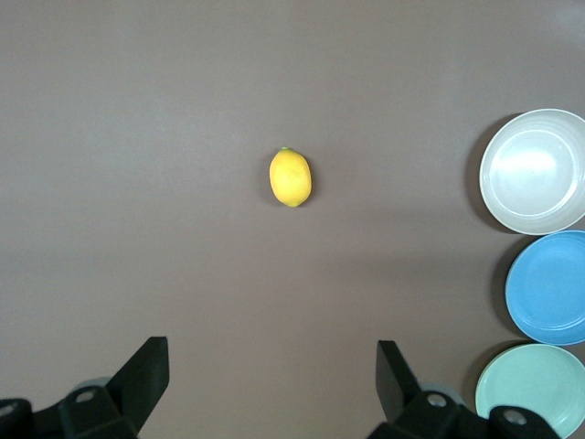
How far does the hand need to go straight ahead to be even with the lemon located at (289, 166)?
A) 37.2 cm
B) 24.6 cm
A) 37.2 cm

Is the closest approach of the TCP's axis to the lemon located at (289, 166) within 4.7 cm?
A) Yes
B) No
B) No

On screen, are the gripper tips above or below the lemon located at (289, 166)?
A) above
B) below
B) below

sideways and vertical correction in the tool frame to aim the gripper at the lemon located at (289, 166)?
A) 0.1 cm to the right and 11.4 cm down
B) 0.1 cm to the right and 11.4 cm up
B) 0.1 cm to the right and 11.4 cm up

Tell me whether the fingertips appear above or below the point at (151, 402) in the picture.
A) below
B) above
B) above

